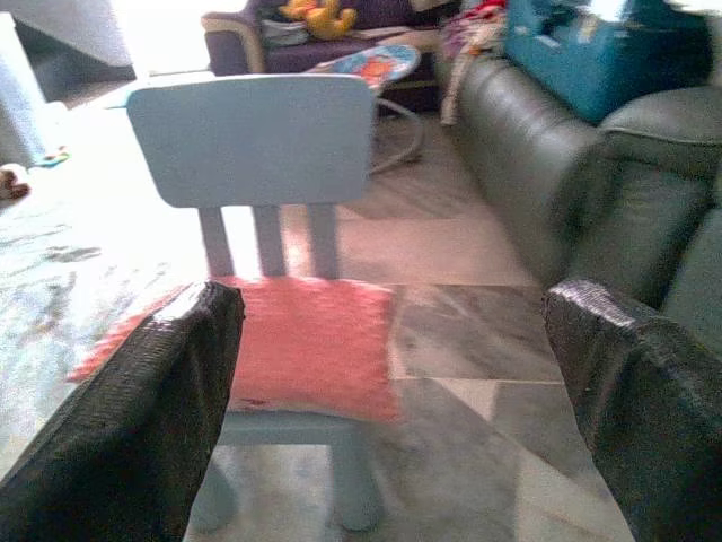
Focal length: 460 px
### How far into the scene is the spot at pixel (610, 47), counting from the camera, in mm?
844

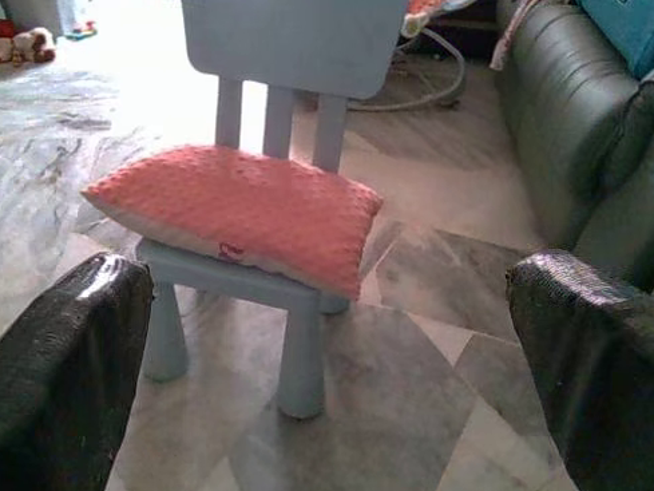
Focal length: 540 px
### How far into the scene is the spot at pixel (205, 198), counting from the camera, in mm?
794

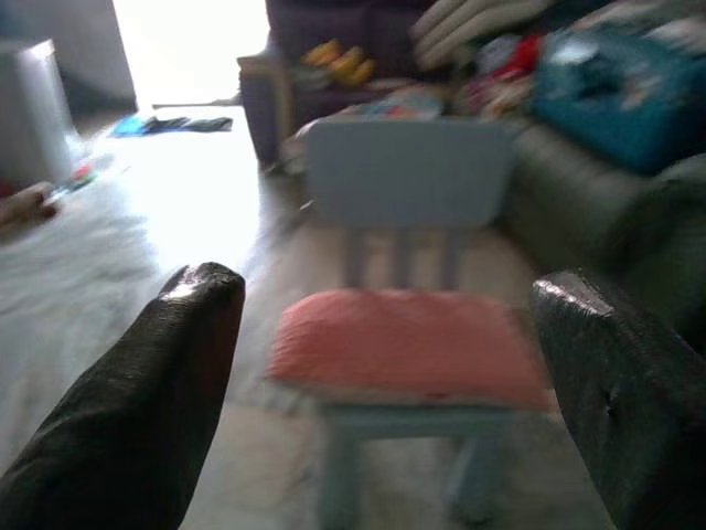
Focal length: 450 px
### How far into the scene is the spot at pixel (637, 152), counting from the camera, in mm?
1086

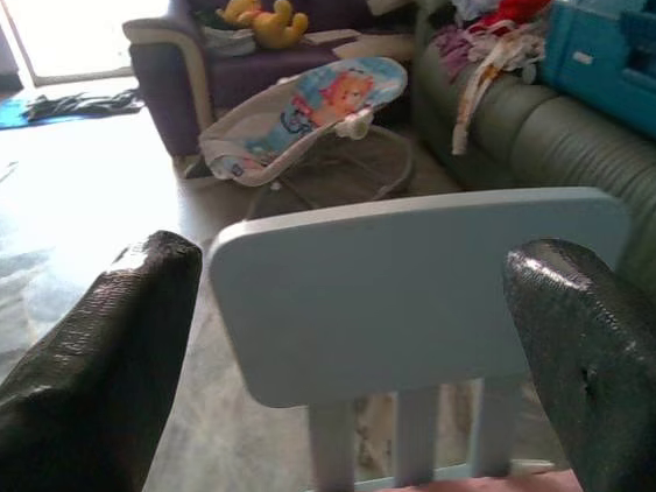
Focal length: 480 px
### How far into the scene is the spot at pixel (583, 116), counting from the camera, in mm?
1014

